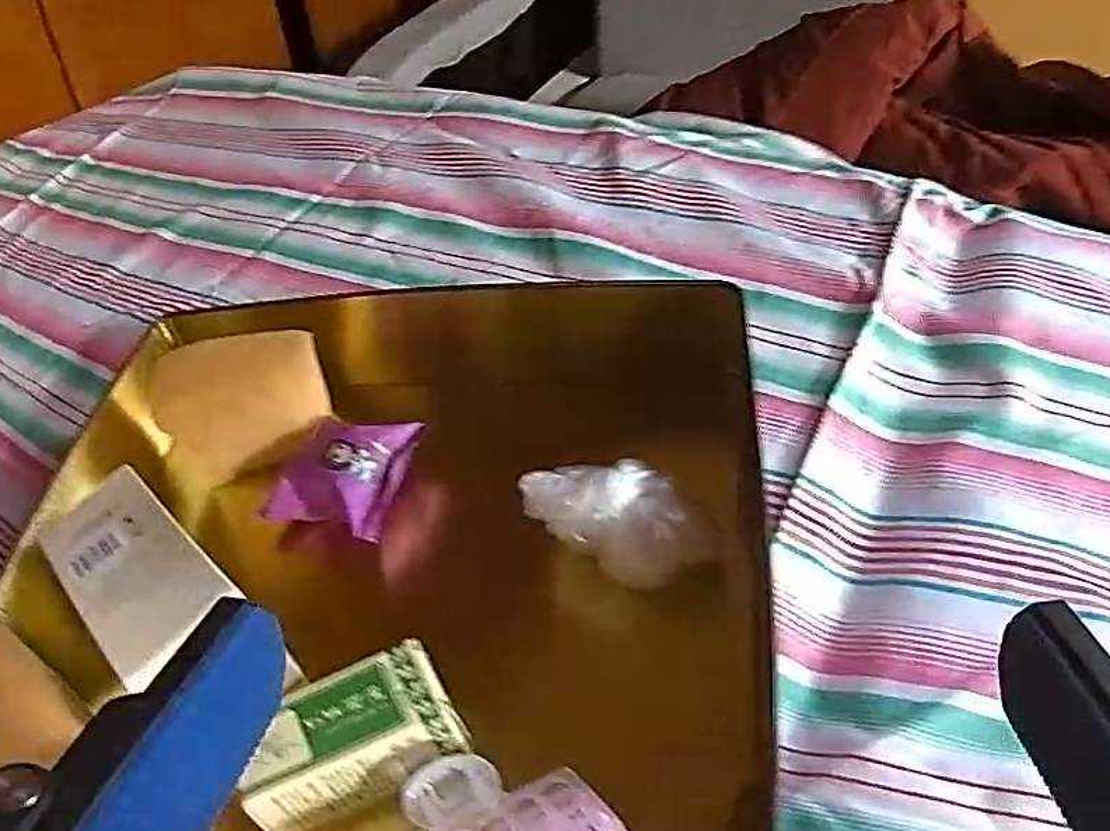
After a horizontal flip of the image, would the crumpled white wrapper at (616,519) sit on the left side of the purple sachet at (340,469)?
Yes
Would sliding the purple sachet at (340,469) rightward in the image start closing the horizontal gap to the crumpled white wrapper at (616,519)?
Yes
